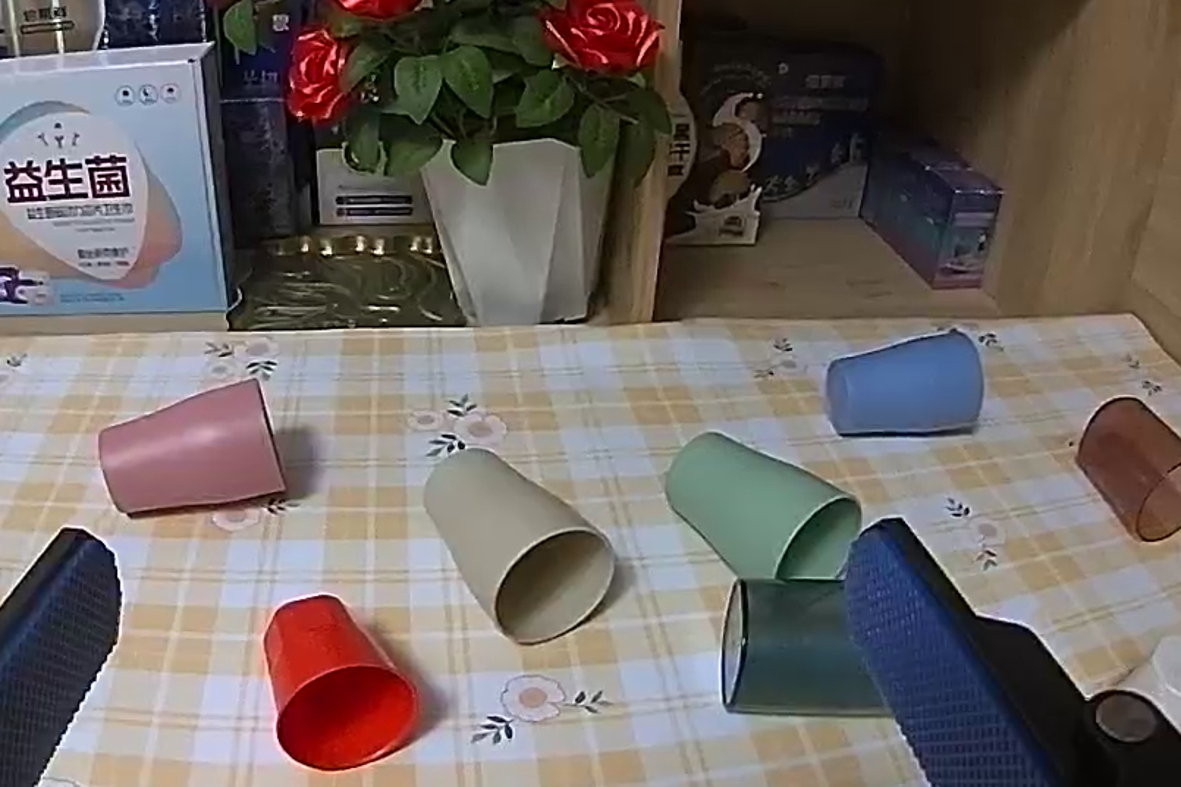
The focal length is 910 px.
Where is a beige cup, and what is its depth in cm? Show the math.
Location: (536, 596)
Edge pixels: (453, 457), (582, 622)
Apparent size = √((582 − 453)² + (622 − 457)²) = 209 px
True size ≈ 11.6 cm
Depth = focal length × true size / apparent size = 910 × 11.6 / 209 = 50.5 cm
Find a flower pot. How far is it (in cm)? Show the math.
Location: (527, 232)
Edge pixels: (440, 238), (601, 226)
Apparent size = √((601 − 440)² + (238 − 226)²) = 161 px
True size ≈ 13.1 cm
Depth = focal length × true size / apparent size = 910 × 13.1 / 161 = 74.0 cm
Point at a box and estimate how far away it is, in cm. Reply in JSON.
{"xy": [79, 173], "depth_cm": 73.4}
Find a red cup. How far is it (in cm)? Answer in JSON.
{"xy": [323, 670], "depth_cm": 35.0}
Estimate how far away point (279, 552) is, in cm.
49.7
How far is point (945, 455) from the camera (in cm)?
58.1
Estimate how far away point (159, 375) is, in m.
0.662
